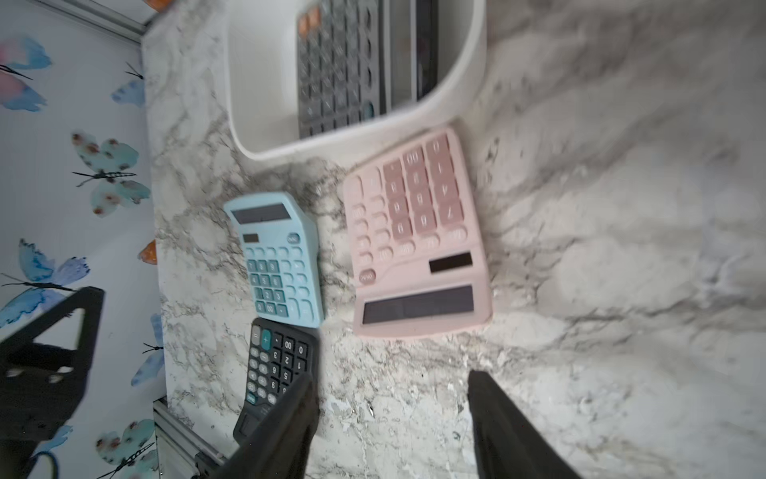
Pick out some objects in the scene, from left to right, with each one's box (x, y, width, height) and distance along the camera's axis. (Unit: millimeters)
light blue calculator: [224, 192, 100, 136], 300 mm
white plastic bin: [225, 0, 261, 160], 276 mm
black calculator: [233, 318, 85, 125], 324 mm
gray calculator: [297, 0, 88, 139], 246 mm
pink calculator: [344, 127, 148, 211], 213 mm

